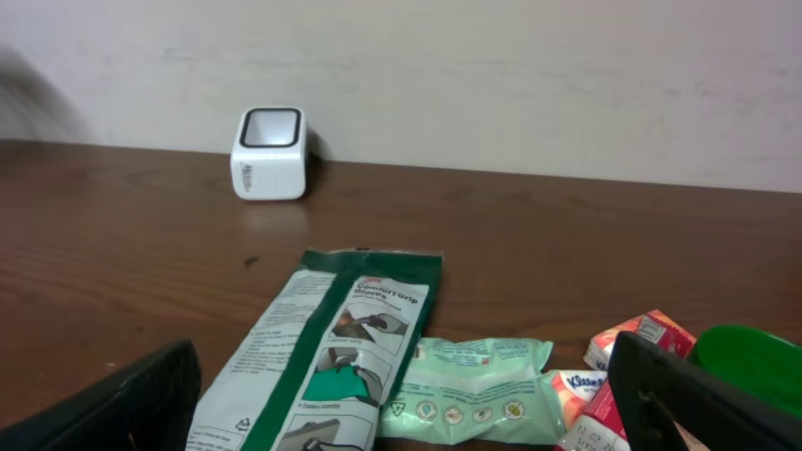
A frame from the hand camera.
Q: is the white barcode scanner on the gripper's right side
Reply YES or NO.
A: NO
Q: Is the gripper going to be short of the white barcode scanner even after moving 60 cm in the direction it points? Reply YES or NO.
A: NO
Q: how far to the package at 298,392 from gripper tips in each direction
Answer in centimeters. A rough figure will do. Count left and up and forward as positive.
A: [6, -13, 11]
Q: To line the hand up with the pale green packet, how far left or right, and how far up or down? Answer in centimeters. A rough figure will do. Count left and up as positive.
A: [-5, -14]
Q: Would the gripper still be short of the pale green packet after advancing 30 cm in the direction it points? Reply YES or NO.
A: NO
